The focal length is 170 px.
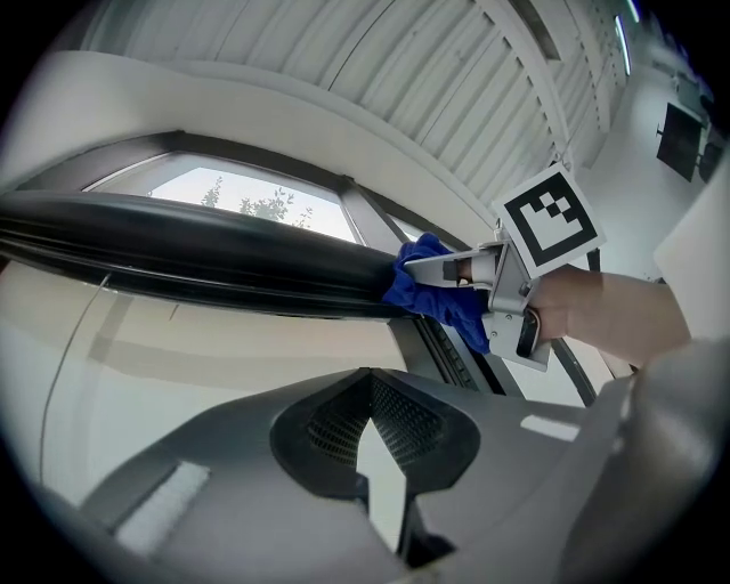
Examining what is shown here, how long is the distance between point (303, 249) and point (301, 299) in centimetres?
5.2

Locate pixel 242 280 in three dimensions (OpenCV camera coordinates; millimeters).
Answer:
(-115, -7, 140)

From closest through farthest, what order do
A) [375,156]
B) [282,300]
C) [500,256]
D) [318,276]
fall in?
[500,256] → [282,300] → [318,276] → [375,156]

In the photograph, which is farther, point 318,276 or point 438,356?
point 438,356

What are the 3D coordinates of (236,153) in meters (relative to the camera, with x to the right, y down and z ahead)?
(-0.622, -0.644, 0.581)

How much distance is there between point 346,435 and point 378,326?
21.9 centimetres

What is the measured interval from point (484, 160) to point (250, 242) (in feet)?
6.305

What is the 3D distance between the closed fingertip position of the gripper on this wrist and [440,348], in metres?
0.154

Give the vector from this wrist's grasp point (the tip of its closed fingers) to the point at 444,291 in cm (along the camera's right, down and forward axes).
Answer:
(7.3, -5.0, 6.1)

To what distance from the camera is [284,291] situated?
0.506 feet

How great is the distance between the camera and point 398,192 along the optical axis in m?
1.035

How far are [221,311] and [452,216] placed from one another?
1.570 metres

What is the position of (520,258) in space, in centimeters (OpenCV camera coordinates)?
(10.5, -2.0, 9.4)

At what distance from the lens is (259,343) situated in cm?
17.8

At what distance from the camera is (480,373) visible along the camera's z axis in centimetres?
19.0

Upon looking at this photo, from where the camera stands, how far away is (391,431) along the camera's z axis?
8.2cm

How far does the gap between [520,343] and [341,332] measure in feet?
0.712

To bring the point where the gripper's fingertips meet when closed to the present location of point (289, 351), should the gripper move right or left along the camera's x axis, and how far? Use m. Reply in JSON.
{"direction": "left", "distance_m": 0.101}

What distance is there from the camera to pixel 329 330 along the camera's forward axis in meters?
0.242

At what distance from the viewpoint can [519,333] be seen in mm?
114

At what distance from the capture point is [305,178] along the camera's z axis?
0.771 m

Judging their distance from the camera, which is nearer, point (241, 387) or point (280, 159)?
point (241, 387)

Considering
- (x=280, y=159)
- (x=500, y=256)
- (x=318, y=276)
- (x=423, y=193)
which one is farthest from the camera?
(x=423, y=193)

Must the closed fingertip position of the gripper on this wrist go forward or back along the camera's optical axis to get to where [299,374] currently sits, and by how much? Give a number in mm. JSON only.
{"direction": "forward", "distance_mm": 68}

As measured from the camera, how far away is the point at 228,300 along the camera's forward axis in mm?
126

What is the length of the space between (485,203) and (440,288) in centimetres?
205.9
